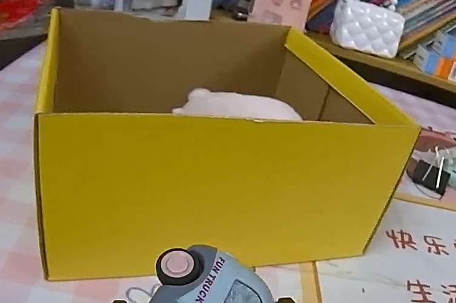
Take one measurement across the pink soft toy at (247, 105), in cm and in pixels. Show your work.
Real span ≈ 8.5 cm
Opposite edges: (187, 101), (293, 109)
Span in pixels = sqrt((293 - 187)^2 + (109 - 101)^2) = 106 px
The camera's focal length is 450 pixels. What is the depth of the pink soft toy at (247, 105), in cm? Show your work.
Distance from the camera = focal length * real span / span in pixels = 450 * 8.5 / 106 = 36.1 cm
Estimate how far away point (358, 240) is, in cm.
33.2
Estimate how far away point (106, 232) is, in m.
0.259
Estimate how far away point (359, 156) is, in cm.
27.3
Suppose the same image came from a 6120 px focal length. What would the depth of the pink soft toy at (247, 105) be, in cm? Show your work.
Distance from the camera = focal length * real span / span in pixels = 6120 * 8.5 / 106 = 490.8 cm
